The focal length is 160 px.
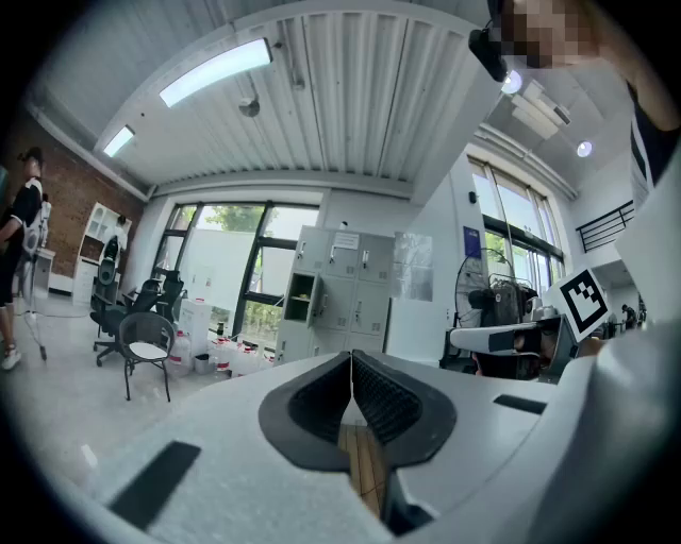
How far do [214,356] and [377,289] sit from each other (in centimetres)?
198.8

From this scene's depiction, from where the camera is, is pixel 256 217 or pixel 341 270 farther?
pixel 256 217

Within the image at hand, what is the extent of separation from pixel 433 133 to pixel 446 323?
1860mm

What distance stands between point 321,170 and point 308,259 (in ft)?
4.726

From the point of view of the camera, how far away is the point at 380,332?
50.42 inches

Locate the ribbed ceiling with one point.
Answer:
(351, 101)

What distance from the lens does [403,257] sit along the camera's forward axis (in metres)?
1.489

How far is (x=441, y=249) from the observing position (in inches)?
75.02

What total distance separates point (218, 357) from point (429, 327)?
88.61 inches

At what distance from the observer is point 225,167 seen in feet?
6.375

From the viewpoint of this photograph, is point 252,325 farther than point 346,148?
Yes

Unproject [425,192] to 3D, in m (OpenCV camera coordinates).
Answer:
(1.006, -1.009, 1.791)

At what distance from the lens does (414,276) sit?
4.769 ft

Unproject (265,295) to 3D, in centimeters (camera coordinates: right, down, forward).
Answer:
(-108.5, 31.9, 205.3)

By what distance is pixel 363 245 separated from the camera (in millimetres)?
1438

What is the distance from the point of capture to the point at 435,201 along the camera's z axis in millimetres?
2059

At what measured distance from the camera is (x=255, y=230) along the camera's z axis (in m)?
2.322

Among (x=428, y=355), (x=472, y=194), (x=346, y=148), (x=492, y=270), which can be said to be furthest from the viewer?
(x=472, y=194)
